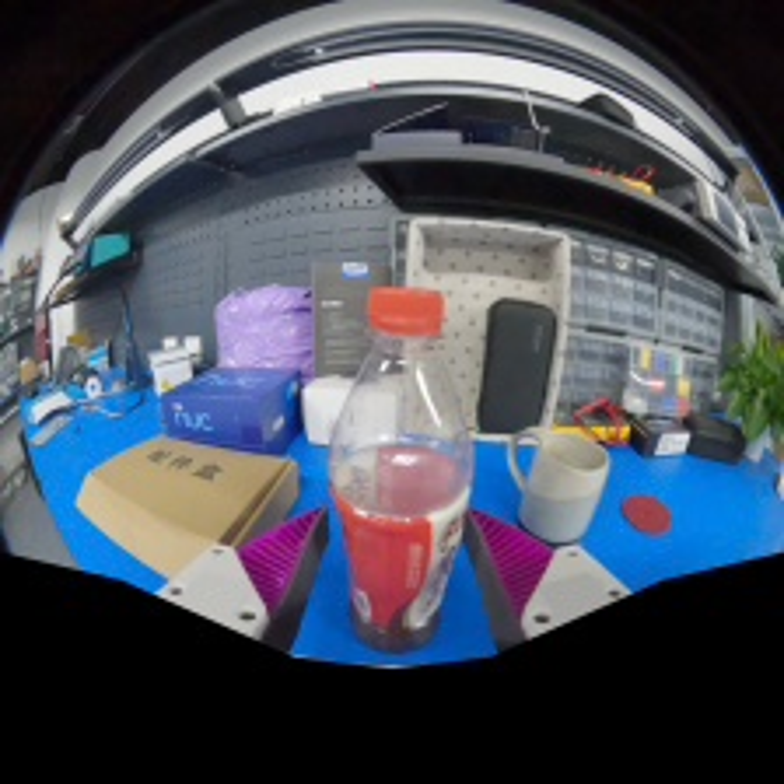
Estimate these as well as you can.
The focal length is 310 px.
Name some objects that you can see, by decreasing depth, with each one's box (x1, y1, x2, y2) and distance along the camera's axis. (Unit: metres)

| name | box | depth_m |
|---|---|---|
| white box | [147, 346, 192, 396] | 0.678 |
| purple plastic bag | [214, 284, 312, 382] | 0.515 |
| gray box | [312, 262, 392, 378] | 0.498 |
| white box | [406, 217, 570, 441] | 0.473 |
| white box | [301, 374, 354, 444] | 0.453 |
| black power bank | [476, 298, 556, 434] | 0.422 |
| blue box | [161, 368, 301, 455] | 0.366 |
| beige ceramic mug | [508, 427, 609, 546] | 0.221 |
| brown cardboard box | [77, 438, 298, 578] | 0.208 |
| plastic bottle | [329, 287, 472, 651] | 0.103 |

